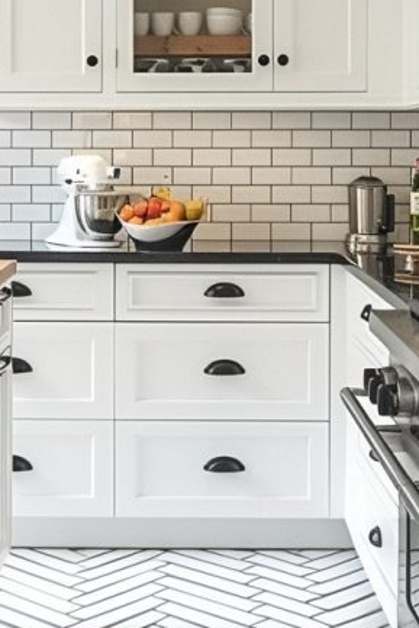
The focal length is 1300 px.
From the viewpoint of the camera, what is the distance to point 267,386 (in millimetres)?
4065

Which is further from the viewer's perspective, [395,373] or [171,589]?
[171,589]

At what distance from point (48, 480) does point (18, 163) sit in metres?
1.21

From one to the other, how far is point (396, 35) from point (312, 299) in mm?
965

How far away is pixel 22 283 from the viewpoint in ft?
13.2

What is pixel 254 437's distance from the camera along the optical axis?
13.4 ft

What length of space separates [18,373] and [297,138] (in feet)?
4.40

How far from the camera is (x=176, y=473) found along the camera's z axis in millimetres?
4104

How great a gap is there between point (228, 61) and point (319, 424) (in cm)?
123

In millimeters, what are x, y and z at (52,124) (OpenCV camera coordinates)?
(-561, -680, 4633)

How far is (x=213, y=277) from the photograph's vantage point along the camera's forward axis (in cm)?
403

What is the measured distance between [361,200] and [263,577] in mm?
1287

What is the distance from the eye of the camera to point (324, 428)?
4.07m

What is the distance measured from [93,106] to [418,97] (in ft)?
3.53

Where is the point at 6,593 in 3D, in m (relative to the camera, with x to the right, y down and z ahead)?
(-0.57, 0.79, 3.75)

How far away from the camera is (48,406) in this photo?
4.07 meters

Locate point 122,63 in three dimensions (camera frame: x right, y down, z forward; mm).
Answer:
(-289, -832, 4281)

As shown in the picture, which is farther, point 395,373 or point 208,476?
point 208,476

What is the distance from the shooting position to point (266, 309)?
404 cm

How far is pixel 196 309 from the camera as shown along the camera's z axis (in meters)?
4.04
